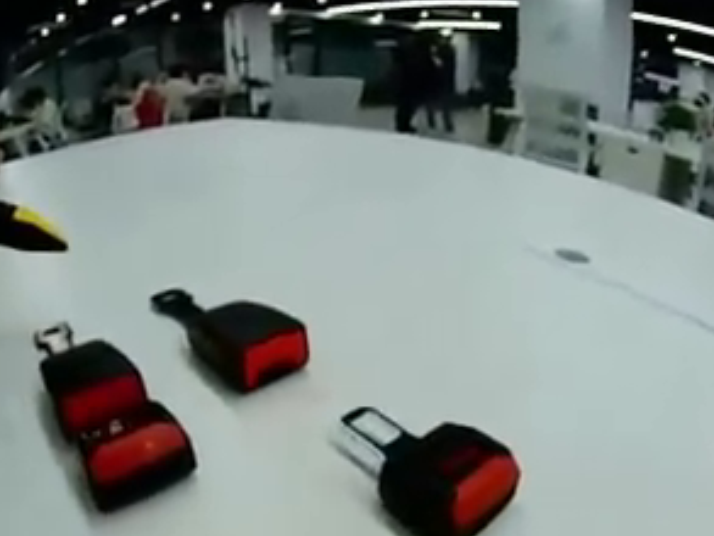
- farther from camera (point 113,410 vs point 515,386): Point 515,386
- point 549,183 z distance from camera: 94.3 centimeters
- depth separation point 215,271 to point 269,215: 16.6 centimeters
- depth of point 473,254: 52.8 centimeters
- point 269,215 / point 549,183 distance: 58.0 centimeters
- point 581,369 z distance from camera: 33.3 centimeters
